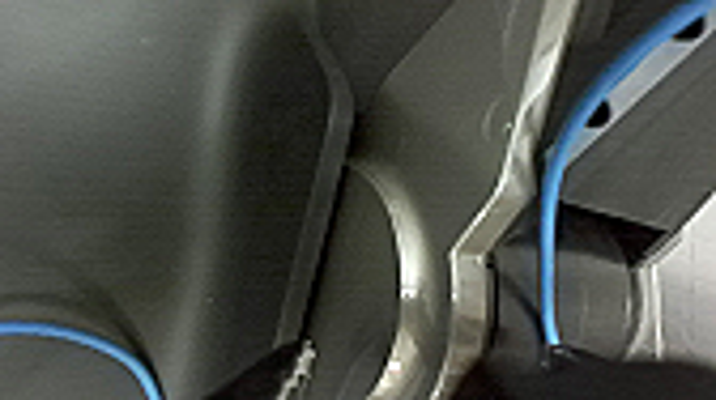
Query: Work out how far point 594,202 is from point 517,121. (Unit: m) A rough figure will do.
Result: 0.05
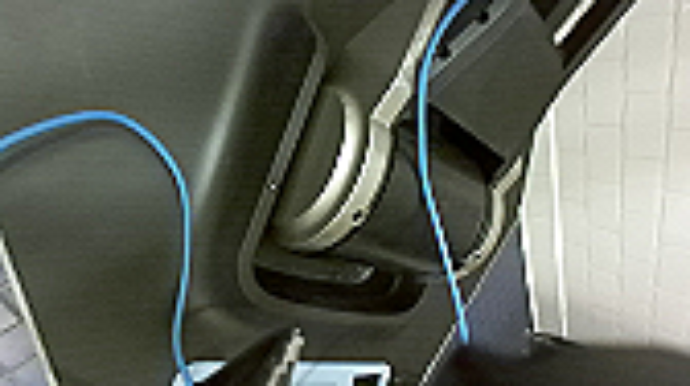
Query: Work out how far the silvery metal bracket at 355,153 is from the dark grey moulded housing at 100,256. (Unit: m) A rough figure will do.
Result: 0.16
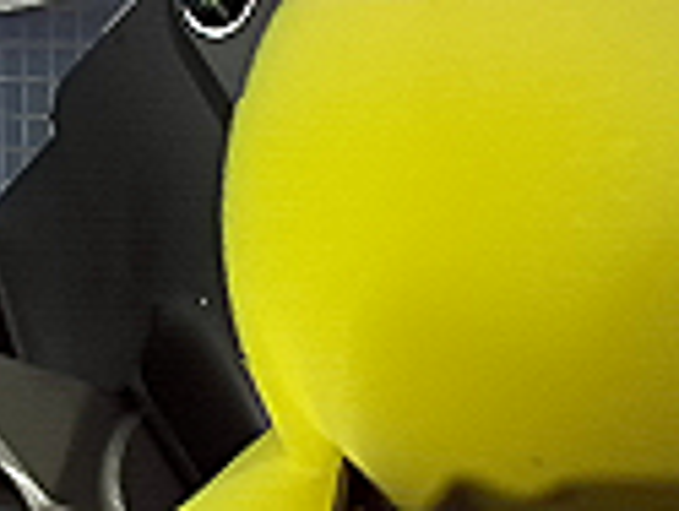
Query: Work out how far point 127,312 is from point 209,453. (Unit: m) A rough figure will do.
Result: 0.13
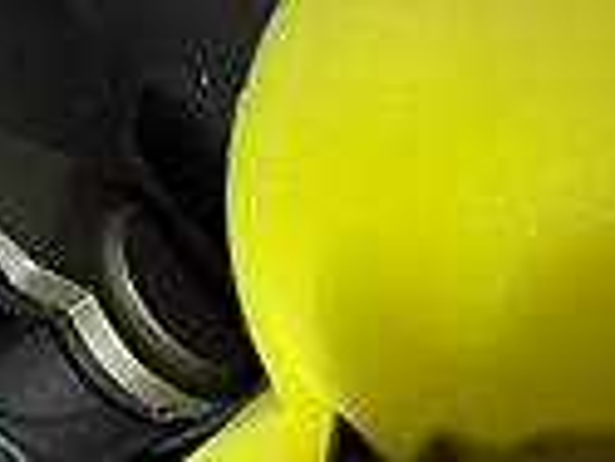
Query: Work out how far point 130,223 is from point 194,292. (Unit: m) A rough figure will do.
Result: 0.05
